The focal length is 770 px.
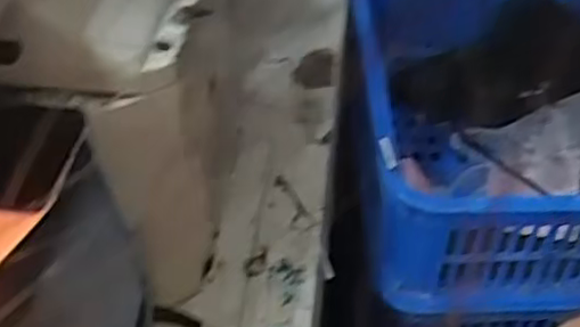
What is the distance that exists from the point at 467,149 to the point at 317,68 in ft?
0.634

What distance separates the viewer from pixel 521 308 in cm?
71.4

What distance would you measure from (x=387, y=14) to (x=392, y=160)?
26.0 centimetres

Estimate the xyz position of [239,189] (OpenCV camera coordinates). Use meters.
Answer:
(-0.041, 0.022, 0.638)

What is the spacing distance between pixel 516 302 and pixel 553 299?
34mm

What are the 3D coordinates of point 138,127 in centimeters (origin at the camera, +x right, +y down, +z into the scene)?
(-9.0, -2.1, 46.4)

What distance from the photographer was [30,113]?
435mm

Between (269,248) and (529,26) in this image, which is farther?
(529,26)

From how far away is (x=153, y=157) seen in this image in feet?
1.615

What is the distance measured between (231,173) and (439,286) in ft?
0.719

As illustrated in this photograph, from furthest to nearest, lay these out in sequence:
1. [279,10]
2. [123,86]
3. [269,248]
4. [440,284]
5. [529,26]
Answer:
[279,10] > [529,26] > [440,284] > [269,248] > [123,86]

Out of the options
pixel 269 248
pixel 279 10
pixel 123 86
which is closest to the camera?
pixel 123 86

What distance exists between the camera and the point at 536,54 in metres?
0.797

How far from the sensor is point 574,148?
0.781m

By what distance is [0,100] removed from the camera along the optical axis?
438 mm

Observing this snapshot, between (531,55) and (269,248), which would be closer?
(269,248)

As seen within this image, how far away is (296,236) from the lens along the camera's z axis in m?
0.609

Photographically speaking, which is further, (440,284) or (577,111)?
(577,111)

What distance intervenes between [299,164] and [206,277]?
0.472 feet

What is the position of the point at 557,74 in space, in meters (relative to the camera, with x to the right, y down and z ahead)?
(0.287, -0.095, 0.817)

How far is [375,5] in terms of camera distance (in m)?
0.826

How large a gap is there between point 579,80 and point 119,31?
0.548m

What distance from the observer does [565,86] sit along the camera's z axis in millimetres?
805
